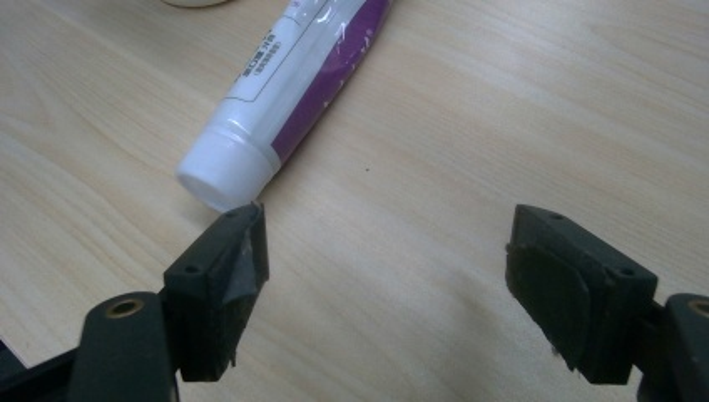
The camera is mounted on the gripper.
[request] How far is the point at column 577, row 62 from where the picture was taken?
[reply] 7 inches
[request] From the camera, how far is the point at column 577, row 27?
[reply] 7 inches
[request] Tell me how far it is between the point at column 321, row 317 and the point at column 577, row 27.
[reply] 7 inches
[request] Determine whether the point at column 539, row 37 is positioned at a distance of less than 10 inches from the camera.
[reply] Yes
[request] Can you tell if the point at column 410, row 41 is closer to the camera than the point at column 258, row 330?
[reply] No
